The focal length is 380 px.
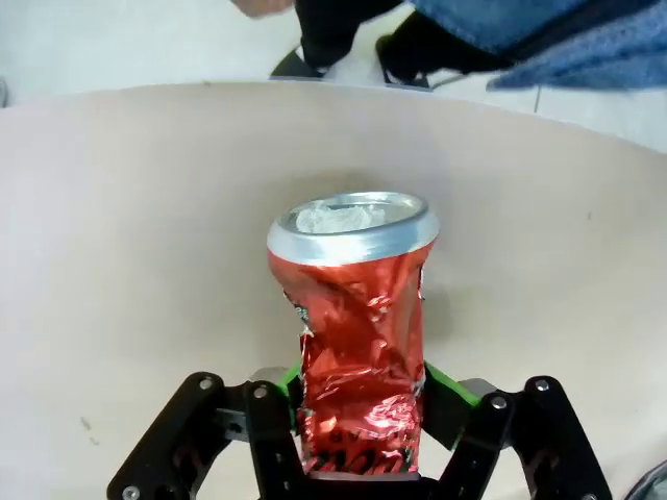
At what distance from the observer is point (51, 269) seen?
0.475 ft

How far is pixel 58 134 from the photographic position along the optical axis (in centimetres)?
13.0

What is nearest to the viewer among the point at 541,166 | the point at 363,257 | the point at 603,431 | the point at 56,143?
the point at 363,257

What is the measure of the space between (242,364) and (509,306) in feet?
0.447

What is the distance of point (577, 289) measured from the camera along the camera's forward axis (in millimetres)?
184

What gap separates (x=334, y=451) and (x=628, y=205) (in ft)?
0.689

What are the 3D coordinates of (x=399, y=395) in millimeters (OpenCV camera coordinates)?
(20, 42, 107)

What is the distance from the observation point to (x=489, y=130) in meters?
0.154

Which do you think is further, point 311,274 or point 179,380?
point 179,380

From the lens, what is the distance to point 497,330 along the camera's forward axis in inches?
7.20

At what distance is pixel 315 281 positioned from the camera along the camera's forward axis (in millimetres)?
108

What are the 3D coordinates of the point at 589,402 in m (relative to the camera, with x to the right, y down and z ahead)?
(0.184, 0.106, 0.214)

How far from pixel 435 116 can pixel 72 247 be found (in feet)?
0.564

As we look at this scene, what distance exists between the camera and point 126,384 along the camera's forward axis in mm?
165

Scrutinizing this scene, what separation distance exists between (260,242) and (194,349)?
61mm

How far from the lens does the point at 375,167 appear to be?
15.3 centimetres

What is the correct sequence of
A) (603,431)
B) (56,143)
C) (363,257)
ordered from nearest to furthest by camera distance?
(363,257)
(56,143)
(603,431)

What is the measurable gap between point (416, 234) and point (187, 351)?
11.9 cm

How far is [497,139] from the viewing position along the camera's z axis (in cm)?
15.6

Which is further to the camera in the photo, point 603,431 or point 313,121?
point 603,431

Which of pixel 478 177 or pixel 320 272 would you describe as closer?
pixel 320 272

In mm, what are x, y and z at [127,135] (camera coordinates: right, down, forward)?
(-86, -50, 136)

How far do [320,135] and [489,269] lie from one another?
10.1 cm
